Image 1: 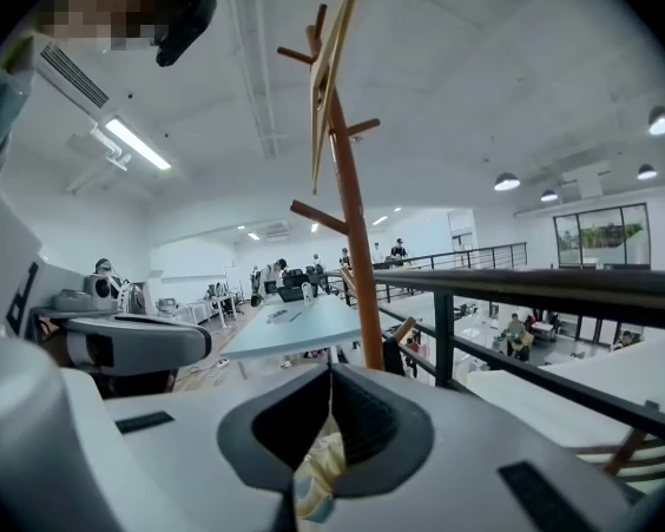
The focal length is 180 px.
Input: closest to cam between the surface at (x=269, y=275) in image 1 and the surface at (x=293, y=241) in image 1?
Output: surface at (x=269, y=275) in image 1
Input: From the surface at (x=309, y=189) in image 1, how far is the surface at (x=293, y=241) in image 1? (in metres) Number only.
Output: 2.23
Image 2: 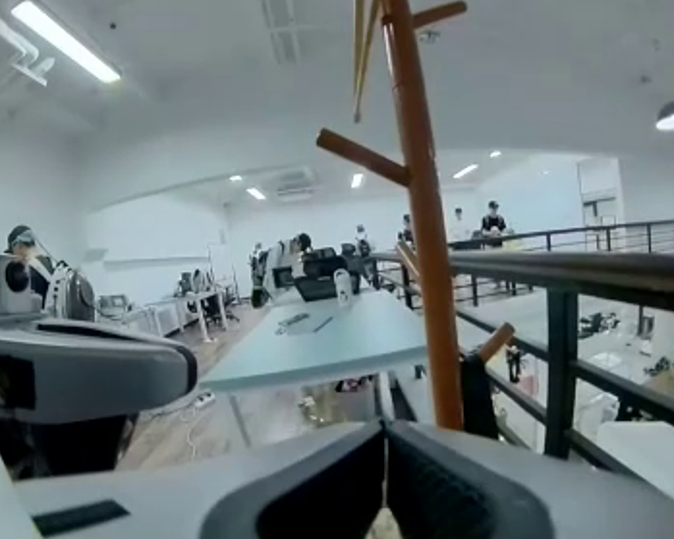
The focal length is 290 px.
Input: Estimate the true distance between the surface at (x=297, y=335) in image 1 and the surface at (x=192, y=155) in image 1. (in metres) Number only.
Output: 3.44
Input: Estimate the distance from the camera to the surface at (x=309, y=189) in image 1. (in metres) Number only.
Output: 3.07
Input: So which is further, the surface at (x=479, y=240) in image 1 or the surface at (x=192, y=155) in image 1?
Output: surface at (x=479, y=240) in image 1
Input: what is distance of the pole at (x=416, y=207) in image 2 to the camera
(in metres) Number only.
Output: 0.25
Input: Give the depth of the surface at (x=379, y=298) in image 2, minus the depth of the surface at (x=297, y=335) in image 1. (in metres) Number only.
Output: 0.86
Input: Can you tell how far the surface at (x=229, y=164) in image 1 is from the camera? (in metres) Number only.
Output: 2.81
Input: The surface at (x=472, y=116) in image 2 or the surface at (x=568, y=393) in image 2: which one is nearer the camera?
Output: surface at (x=568, y=393) in image 2
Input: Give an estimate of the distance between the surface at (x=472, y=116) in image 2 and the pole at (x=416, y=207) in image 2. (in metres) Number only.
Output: 3.27
